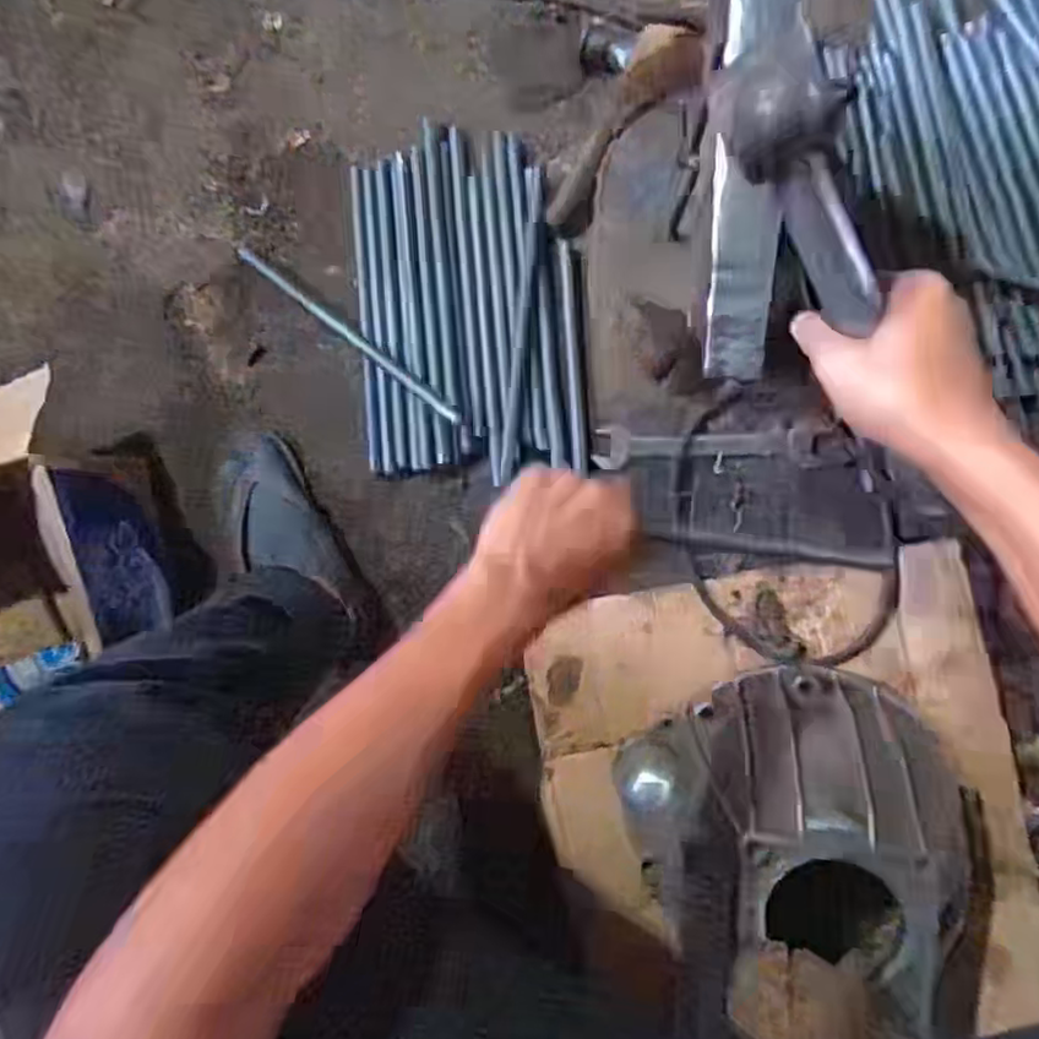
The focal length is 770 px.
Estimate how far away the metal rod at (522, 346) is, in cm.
80.2
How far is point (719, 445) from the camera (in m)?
0.771
